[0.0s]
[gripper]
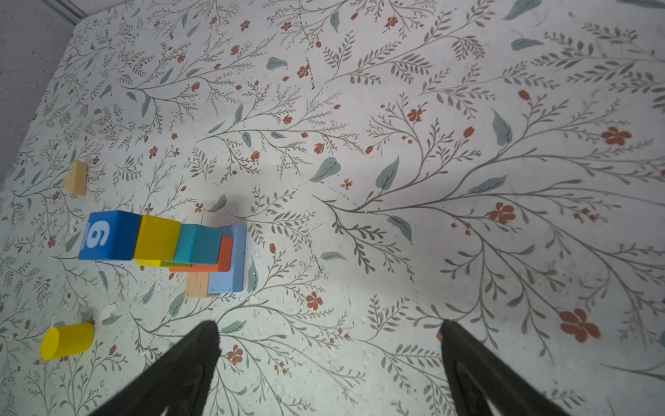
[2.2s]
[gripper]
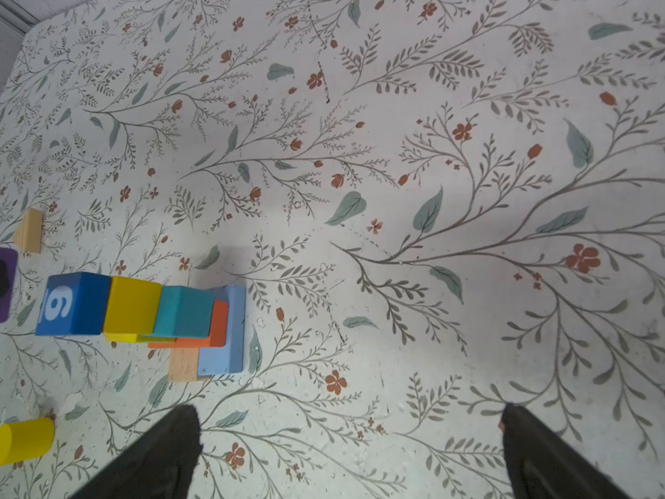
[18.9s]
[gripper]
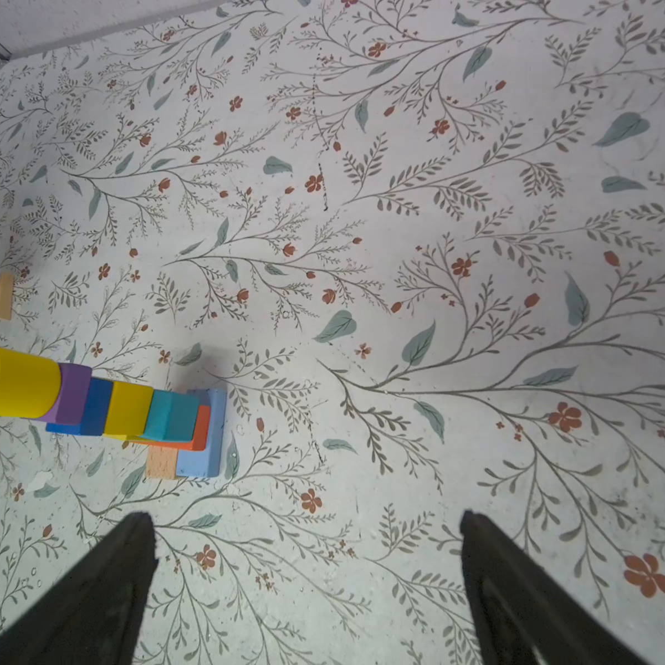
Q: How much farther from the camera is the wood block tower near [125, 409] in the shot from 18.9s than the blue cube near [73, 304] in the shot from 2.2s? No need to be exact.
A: 68 millimetres.
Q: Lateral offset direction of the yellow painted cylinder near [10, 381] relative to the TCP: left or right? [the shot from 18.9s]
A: Left.
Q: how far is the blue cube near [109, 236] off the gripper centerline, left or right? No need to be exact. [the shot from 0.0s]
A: Left: 138 millimetres.
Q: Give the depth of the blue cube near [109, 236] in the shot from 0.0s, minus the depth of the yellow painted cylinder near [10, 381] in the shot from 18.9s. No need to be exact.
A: -24 millimetres.
